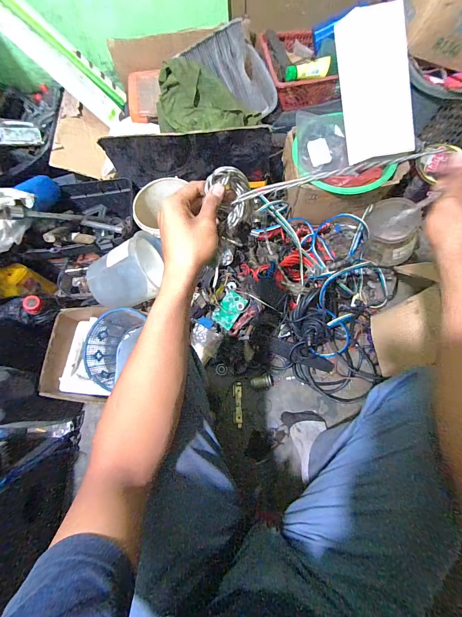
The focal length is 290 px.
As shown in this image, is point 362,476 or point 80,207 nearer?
point 362,476

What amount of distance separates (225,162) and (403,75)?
1.492 ft

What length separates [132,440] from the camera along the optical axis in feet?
1.07

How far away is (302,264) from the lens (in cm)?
80.5

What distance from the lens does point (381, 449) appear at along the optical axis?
14.98 inches

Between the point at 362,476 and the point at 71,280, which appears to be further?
the point at 71,280

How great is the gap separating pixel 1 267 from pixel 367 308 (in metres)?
0.98

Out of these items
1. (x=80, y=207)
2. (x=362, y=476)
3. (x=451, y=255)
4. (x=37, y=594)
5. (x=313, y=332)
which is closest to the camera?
(x=37, y=594)

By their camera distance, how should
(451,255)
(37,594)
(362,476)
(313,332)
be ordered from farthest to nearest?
(313,332), (362,476), (451,255), (37,594)

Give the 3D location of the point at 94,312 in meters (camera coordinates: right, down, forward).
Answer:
(-0.361, 0.010, 0.760)

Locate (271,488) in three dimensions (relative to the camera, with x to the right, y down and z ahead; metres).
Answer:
(0.100, 0.444, 0.714)

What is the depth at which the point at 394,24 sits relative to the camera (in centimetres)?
66.1

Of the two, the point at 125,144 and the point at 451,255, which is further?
the point at 125,144

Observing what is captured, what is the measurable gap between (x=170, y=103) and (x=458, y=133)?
79.2 centimetres

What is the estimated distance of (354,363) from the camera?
2.647 ft

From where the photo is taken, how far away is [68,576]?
0.742 feet

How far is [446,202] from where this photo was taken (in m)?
0.33

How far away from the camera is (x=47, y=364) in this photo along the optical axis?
0.68 metres

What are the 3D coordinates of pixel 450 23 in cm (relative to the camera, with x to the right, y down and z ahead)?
(48.9, -63.2, 64.1)

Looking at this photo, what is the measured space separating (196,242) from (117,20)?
0.89 metres

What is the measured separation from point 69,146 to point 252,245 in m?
0.59

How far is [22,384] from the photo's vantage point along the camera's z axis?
0.64 meters

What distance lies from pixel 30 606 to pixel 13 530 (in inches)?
21.05
